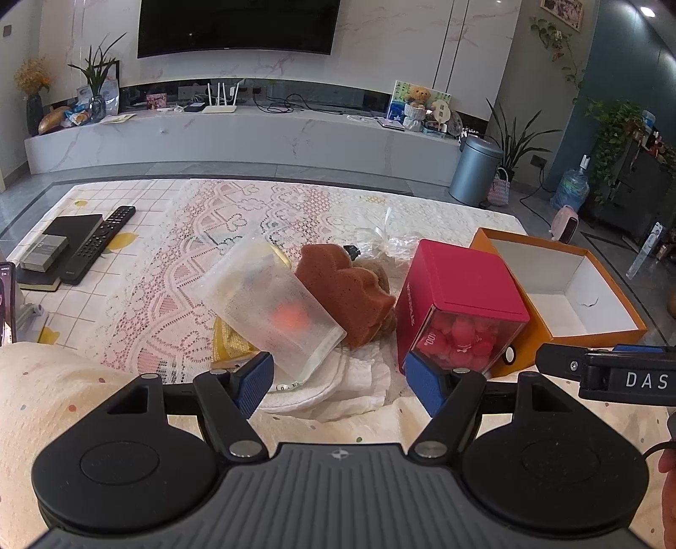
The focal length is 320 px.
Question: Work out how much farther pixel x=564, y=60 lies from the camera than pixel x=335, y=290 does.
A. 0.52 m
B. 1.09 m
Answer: B

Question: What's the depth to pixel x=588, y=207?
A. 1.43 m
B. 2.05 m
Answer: B

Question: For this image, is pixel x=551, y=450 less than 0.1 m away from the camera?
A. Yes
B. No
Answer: A

